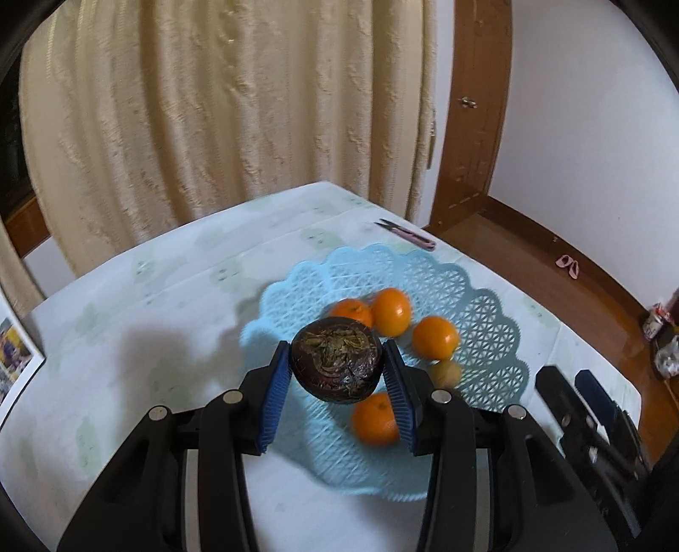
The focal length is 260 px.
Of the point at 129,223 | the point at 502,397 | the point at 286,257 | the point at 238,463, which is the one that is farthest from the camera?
the point at 129,223

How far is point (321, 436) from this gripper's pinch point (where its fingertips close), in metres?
0.07

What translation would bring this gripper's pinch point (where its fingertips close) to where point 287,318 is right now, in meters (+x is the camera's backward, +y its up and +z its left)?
(-0.084, 0.003, 0.041)

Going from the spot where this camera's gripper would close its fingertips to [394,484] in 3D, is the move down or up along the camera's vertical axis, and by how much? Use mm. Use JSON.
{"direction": "down", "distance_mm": 77}

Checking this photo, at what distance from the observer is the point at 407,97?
667 millimetres

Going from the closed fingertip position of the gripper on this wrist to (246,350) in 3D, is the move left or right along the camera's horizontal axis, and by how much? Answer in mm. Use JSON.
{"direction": "left", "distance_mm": 61}

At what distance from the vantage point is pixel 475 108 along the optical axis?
3.939 feet

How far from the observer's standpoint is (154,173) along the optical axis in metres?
0.47

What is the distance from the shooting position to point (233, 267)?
310 mm

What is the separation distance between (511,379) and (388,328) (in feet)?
0.37

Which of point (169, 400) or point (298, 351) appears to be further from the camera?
point (169, 400)

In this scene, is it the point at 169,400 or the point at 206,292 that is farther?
the point at 206,292

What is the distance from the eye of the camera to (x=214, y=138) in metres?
0.51

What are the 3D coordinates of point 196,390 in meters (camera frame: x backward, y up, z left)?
(-0.191, -0.096, 0.123)

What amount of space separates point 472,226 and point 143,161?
2.15m

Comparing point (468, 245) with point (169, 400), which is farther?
point (468, 245)

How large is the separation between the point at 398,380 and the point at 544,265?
2.23 m

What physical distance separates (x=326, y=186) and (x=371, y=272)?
30.1 centimetres

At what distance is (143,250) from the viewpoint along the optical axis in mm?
314

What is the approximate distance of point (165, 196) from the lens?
1.721 feet

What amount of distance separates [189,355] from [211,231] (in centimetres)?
21.4

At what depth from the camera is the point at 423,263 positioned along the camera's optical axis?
246 mm

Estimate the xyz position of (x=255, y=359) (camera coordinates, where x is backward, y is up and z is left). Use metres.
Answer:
(-0.167, -0.054, 0.056)

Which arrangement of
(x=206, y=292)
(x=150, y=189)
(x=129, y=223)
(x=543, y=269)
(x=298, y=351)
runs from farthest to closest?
(x=543, y=269)
(x=150, y=189)
(x=129, y=223)
(x=206, y=292)
(x=298, y=351)

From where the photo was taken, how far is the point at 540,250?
1.75 meters

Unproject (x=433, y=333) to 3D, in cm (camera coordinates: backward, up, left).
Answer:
(-20.1, -4.4, -8.0)

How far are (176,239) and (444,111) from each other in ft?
4.36
